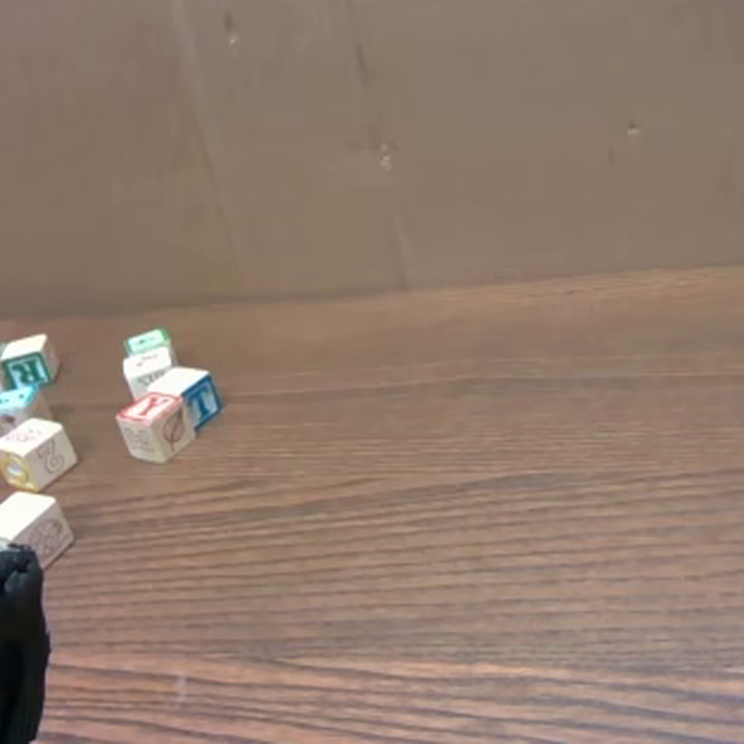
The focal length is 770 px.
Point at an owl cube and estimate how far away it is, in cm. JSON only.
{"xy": [32, 450], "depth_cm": 45.4}
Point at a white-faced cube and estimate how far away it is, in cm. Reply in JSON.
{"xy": [153, 421], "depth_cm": 46.1}
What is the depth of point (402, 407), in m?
0.48
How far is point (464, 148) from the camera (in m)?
0.59
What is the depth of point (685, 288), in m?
0.57
